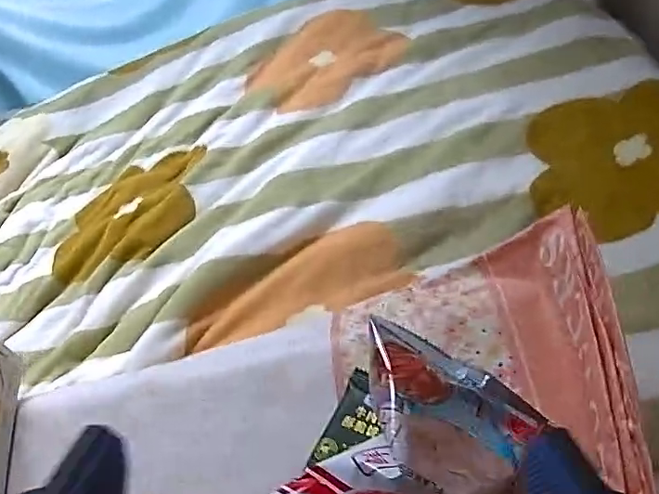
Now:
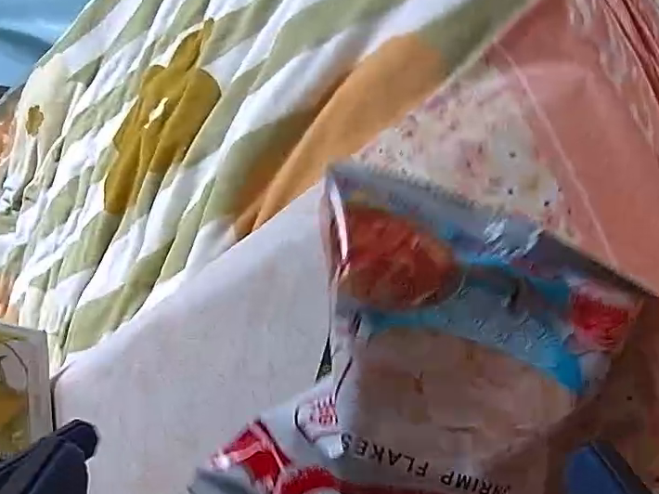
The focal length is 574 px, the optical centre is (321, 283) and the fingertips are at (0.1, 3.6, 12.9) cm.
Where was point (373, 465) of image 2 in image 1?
[416, 485]
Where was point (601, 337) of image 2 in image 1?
[523, 438]
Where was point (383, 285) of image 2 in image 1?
[413, 388]
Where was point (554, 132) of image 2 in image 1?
[513, 322]
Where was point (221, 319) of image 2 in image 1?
[225, 396]
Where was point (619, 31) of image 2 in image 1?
[573, 269]
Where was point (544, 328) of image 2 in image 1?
[494, 428]
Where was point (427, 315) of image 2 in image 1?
[435, 409]
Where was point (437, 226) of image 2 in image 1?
[437, 362]
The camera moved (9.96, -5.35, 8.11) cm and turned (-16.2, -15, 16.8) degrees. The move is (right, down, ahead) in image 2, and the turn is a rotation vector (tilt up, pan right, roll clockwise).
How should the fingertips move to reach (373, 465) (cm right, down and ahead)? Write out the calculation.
In image 1: (416, 485)
Lens distortion: small
With the camera's turn undone = (416, 485) rotated by (16.2, 15, -16.8) degrees = (605, 267)
Parallax in x = 605 − 373 = 232 px
Pixels from centre = 605 − 321 = 284 px
Depth = (focal length × move right − pixels from centre × move ahead) / parallax = (574 × 9.96 − 284 × 8.11) / 232 = (5717.04 − 2303.24) / 232 = 3413.8 / 232 = 14.7 cm
Right of the camera ≈ 1.4 cm
Down from the camera ≈ 4.9 cm
Offset = (right, down, depth) − fingertips = (1.4, 4.9, 14.7) − (0.1, 3.6, 12.9) = (1.3, 1.3, 1.8) cm
If I closed now, would that point be between the fingertips? maybe
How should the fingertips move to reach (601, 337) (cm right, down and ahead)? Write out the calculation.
In image 1: (523, 438)
Lens distortion: significant, but it mostly cancels in the depth
With the camera's turn undone = (523, 438) rotated by (16.2, 15, -16.8) degrees = (723, 187)
Parallax in y = 187 − 337 = -150 px
Pixels from centre = 187 − 283 = -96 px
Depth = (focal length × move down − pixels from centre × move ahead) / parallax = (574 × (-5.35) − (-96) × 8.11) / (-150) = (-3070.9 − (-778.56)) / (-150) = -2292.34 / (-150) = 15.3 cm
Right of the camera ≈ 8.2 cm
Down from the camera ≈ 1.6 cm
Offset = (right, down, depth) − fingertips = (8.2, 1.6, 15.3) − (0.1, 3.6, 12.9) = (8.1, -2.0, 2.4) cm
If I closed now, would that point be between the fingertips? no
